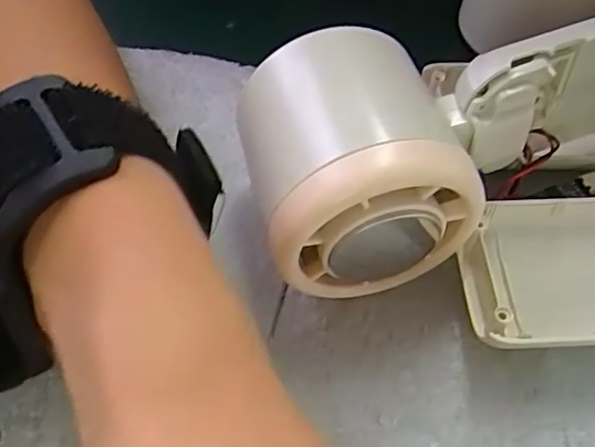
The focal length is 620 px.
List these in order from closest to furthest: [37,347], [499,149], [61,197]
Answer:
[61,197], [37,347], [499,149]

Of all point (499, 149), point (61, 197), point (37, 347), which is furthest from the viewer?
point (499, 149)

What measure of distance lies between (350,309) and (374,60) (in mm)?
71

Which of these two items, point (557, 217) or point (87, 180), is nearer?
point (87, 180)

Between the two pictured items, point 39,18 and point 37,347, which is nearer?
point 37,347

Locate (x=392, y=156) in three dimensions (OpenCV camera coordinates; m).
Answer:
(0.021, -0.015, 0.142)

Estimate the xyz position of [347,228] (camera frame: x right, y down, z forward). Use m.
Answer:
(0.012, 0.001, 0.152)

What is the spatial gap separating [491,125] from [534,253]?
44 millimetres

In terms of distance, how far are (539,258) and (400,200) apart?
0.211 ft

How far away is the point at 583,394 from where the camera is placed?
170mm

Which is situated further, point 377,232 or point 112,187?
point 377,232

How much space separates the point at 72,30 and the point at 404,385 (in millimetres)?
141

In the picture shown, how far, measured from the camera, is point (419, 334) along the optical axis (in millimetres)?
180

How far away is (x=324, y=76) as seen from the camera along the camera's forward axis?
0.586 feet

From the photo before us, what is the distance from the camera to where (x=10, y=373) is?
151 millimetres

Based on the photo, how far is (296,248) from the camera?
0.154 metres

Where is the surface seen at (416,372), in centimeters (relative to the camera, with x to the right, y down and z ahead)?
(3.3, 4.2, 17.5)

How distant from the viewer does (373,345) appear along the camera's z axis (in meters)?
0.179

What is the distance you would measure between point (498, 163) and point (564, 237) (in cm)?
3.0

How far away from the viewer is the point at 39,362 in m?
0.159

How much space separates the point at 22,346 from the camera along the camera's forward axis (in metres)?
0.149

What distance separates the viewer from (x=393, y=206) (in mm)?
147
